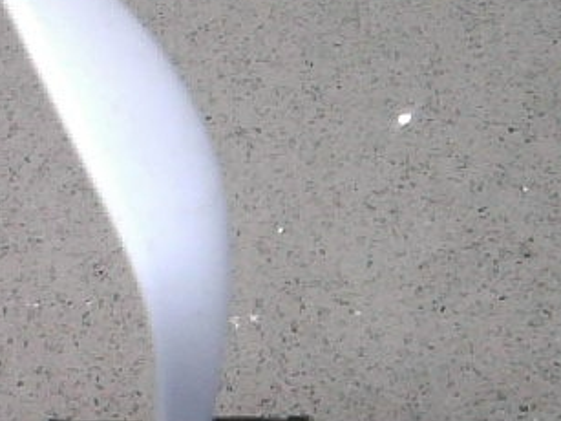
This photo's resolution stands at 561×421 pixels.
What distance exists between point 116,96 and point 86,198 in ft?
1.038

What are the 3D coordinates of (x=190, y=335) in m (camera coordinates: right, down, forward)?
(-0.010, 0.014, 0.097)

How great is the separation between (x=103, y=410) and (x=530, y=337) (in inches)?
7.09

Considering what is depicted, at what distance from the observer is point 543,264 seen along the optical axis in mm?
409

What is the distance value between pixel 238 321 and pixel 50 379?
0.083 metres

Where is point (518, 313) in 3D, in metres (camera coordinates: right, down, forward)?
(0.099, 0.044, 0.396)

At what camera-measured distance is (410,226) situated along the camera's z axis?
0.415m

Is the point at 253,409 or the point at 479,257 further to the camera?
the point at 479,257

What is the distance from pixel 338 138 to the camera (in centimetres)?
43.7

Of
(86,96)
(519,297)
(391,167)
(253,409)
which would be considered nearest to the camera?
(86,96)

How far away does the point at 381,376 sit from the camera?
37.7 centimetres

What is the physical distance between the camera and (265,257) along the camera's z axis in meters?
0.402

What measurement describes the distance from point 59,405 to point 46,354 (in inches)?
0.92

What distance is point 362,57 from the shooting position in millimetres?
463

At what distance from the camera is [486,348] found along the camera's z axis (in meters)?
0.387

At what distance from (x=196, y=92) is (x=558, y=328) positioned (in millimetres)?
197

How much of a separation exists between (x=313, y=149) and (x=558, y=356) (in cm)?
14.0

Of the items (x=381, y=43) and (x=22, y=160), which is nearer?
(x=22, y=160)

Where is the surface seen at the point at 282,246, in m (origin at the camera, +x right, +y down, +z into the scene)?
(0.001, 0.016, 0.405)

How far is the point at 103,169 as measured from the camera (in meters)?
0.098

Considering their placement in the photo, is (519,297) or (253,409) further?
(519,297)

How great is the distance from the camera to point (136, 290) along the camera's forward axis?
0.388 meters

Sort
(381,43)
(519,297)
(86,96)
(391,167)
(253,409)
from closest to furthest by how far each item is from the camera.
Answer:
(86,96) → (253,409) → (519,297) → (391,167) → (381,43)
